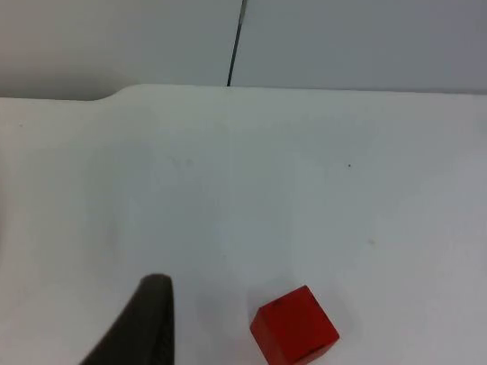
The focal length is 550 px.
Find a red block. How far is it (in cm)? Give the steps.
Location: (293, 326)
Edges: (260, 348), (324, 312)
Size in pixels = √((324 − 260)² + (348 − 312)²) = 73 px
Actual size ≈ 6.5 cm
Distance from the camera = focal length × actual size ÷ size in pixels = 550 × 6.5 ÷ 73 = 49.0 cm
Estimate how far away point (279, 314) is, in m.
0.456
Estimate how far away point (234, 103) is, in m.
0.662
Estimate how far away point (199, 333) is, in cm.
49.3
